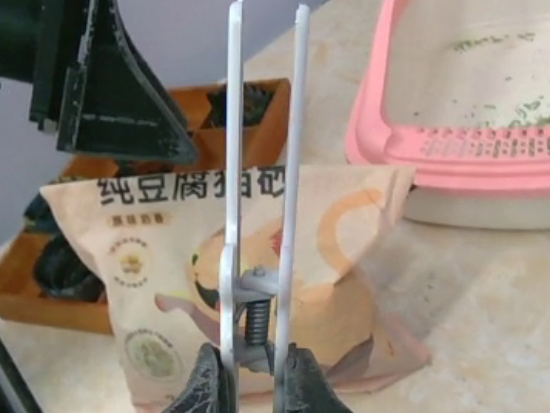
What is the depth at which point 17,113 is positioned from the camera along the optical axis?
0.792 meters

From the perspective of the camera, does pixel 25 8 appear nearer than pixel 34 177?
Yes

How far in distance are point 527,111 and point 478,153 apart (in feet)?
0.598

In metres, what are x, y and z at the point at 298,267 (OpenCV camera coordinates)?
(0.016, 0.042, 0.408)

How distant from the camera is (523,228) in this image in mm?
518

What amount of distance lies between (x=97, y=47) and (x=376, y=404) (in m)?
0.318

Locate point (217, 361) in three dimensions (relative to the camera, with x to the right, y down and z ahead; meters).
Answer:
(-0.012, 0.034, 0.129)

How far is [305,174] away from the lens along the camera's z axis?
1.398 feet

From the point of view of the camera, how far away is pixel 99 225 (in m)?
0.460

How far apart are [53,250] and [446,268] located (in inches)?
15.35

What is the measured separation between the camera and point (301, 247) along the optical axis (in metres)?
0.414

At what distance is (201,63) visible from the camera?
3.045 ft

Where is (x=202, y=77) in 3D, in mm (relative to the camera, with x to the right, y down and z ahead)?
(-109, -192, 939)

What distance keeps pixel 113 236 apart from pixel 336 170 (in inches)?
6.89

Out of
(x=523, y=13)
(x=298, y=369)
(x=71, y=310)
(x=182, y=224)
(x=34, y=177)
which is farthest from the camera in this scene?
(x=34, y=177)

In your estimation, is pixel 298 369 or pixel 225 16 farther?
pixel 225 16

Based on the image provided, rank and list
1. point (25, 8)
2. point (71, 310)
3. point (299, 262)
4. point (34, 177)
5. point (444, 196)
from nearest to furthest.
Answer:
point (25, 8) → point (299, 262) → point (444, 196) → point (71, 310) → point (34, 177)

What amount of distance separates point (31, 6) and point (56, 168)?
53.9 centimetres

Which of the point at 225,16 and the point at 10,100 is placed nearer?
the point at 10,100

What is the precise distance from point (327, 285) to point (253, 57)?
574 mm

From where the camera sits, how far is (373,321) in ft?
1.413

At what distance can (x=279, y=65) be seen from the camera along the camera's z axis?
861 millimetres

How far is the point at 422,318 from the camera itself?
1.629 feet
